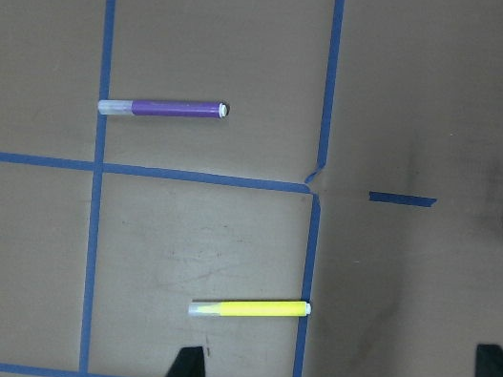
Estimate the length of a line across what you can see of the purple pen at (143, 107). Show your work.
Actual span ~ 13.6 cm
Edge pixels: (98, 106), (227, 110)
Apparent span = sqrt((227 - 98)**2 + (110 - 106)**2) = 129 px
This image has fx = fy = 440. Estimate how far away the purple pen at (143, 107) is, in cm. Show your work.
Depth = focal length * actual span / apparent span = 440 * 13.6 / 129 = 46.4 cm
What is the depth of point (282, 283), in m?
0.488
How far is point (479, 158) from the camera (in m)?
0.478
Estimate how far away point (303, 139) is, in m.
0.475
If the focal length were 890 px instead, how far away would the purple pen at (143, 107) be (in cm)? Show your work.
Depth = focal length * actual span / apparent span = 890 * 13.6 / 129 = 93.8 cm
